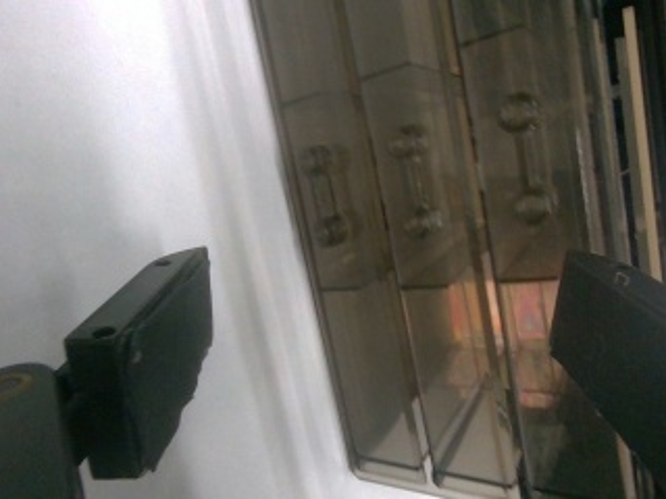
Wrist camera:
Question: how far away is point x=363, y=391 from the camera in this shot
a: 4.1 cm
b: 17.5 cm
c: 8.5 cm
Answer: b: 17.5 cm

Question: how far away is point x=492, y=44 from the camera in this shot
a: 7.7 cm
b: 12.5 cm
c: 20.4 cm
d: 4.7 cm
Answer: b: 12.5 cm

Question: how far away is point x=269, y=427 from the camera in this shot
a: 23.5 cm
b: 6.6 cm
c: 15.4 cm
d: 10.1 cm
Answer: c: 15.4 cm

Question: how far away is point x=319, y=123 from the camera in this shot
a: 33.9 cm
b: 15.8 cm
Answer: b: 15.8 cm

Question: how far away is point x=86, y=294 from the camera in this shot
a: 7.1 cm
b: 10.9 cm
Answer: b: 10.9 cm

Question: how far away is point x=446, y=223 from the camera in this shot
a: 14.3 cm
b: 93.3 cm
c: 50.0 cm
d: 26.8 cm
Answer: a: 14.3 cm

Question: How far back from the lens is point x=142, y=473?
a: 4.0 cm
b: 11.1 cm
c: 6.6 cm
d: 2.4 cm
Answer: c: 6.6 cm

